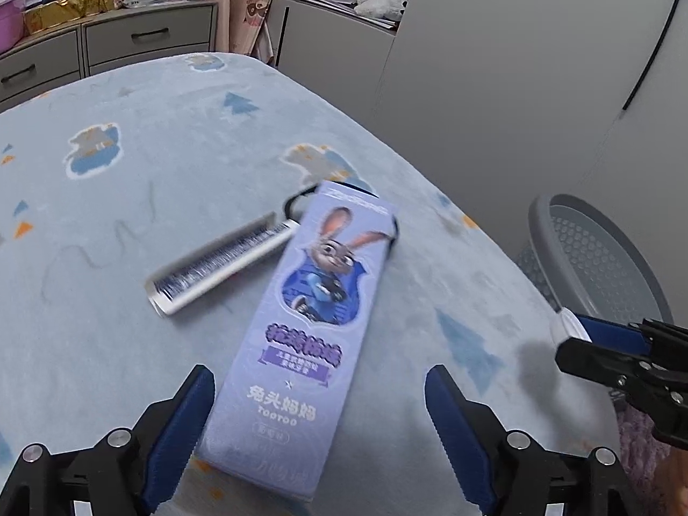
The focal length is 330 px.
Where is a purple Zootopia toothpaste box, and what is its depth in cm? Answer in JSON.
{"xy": [278, 406], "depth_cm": 11.0}
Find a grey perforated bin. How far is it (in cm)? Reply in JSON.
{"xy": [580, 260], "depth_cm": 36.4}
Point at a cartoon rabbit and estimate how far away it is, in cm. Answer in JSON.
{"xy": [332, 260], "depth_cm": 14.5}
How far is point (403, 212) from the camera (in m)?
0.233
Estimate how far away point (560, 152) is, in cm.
41.9
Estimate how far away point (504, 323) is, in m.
0.195
